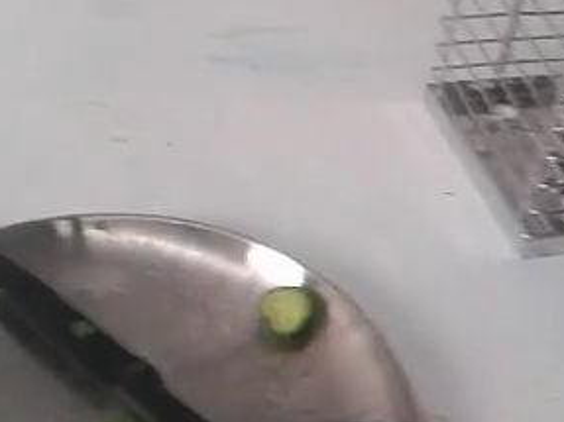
So is the surface at (36, 218) further from the camera than 34 inches, would you say?
[A] No
[B] Yes
Answer: A
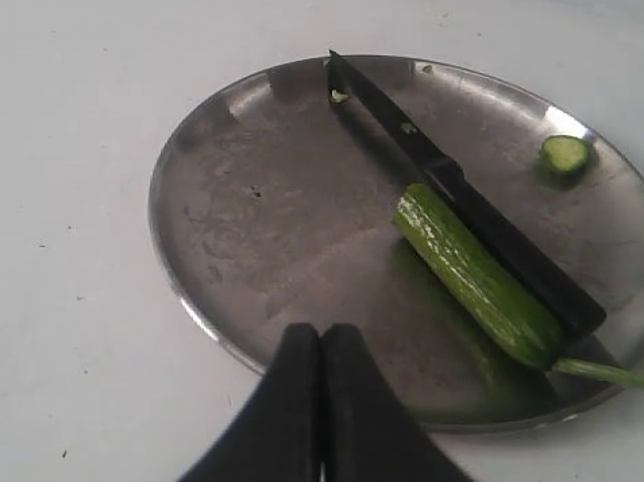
So is the surface at (637, 222) further from the camera than 30 inches, would you say?
[A] Yes
[B] No
Answer: B
